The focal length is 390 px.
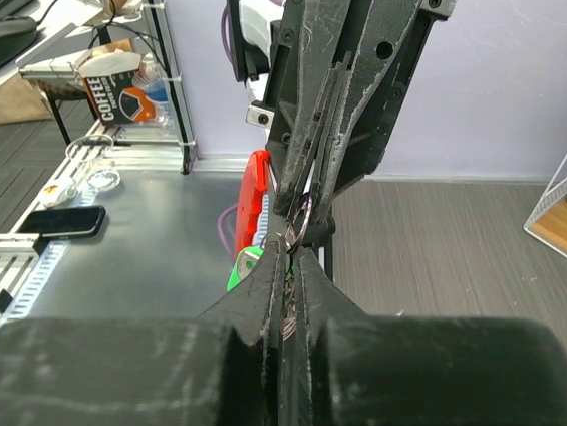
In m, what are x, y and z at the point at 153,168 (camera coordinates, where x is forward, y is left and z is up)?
(0.873, 0.287, 0.098)

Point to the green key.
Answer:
[238,269]

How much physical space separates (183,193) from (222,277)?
0.774ft

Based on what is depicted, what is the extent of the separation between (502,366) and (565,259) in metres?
0.778

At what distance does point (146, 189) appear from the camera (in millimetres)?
821

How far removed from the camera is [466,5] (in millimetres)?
628

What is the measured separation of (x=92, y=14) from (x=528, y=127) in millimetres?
795

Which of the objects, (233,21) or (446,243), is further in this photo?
(446,243)

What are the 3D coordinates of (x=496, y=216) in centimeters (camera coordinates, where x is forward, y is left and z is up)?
(73.1, -40.6, -0.7)

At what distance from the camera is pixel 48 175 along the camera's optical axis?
2148 millimetres

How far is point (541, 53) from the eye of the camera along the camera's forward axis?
675 millimetres

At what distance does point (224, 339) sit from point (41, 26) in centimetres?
56.2

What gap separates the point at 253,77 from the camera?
55.1 cm

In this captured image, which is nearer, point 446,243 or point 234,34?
point 234,34

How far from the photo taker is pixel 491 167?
858 mm

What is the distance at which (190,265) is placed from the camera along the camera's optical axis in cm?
67.8

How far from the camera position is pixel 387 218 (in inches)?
29.10
